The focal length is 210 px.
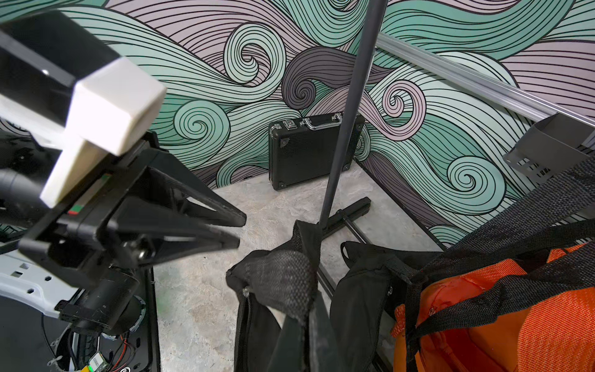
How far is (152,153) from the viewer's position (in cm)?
16.0

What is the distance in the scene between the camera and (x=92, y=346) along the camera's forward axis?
0.378 m

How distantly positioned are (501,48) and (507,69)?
0.042m

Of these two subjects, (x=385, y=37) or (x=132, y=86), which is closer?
(x=132, y=86)

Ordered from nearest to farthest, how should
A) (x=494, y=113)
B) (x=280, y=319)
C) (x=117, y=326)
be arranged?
(x=280, y=319), (x=117, y=326), (x=494, y=113)

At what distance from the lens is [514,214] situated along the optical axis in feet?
0.561

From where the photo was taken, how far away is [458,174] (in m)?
0.561

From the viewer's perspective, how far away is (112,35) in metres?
0.392

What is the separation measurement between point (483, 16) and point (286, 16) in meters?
0.431

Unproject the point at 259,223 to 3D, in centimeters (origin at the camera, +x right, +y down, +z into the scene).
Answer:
(-12.5, 10.7, 60.8)

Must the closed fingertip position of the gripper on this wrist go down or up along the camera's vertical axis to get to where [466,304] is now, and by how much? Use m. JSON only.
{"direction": "down", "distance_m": 0.063}

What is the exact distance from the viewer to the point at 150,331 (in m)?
0.398

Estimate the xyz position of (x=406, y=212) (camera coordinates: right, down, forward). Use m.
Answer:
(0.358, 0.092, 0.720)

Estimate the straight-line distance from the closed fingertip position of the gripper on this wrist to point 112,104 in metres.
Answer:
0.115

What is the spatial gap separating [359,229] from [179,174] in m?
0.552

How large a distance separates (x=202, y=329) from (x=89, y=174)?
0.403 m

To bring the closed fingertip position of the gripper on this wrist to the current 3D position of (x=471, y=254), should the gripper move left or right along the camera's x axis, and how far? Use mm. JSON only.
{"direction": "right", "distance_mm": 171}

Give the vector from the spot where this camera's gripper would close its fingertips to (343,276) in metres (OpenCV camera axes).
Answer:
(0.102, 0.167, 0.433)

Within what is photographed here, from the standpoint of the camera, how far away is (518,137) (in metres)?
0.441

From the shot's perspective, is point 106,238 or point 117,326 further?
point 117,326

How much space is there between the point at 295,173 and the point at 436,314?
0.499 meters

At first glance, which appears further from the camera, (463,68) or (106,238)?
(463,68)

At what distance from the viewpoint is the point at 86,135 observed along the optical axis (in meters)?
0.097

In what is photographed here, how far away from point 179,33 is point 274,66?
0.756 ft

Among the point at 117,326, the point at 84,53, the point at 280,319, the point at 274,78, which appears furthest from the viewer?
the point at 274,78

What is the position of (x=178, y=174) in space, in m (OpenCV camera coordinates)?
(-0.101, -0.007, 0.169)

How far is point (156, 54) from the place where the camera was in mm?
439
